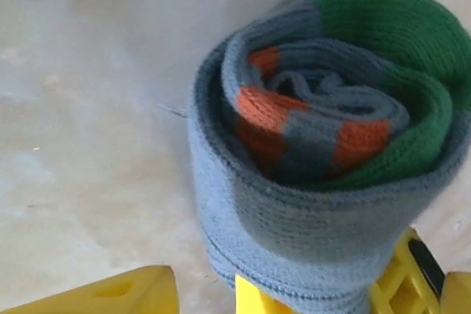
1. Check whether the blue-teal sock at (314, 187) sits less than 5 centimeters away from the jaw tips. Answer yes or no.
Yes
